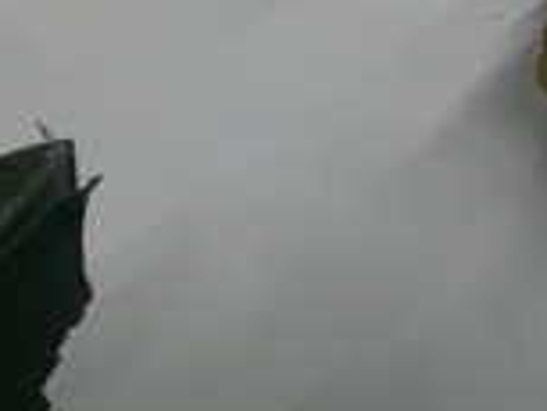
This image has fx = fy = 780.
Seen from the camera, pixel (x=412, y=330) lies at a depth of 14.6 cm.
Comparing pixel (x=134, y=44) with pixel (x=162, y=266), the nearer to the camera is pixel (x=162, y=266).
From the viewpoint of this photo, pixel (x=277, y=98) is 18.4 cm away.
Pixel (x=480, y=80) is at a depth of 18.0 cm.
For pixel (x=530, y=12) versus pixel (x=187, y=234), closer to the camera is pixel (x=187, y=234).
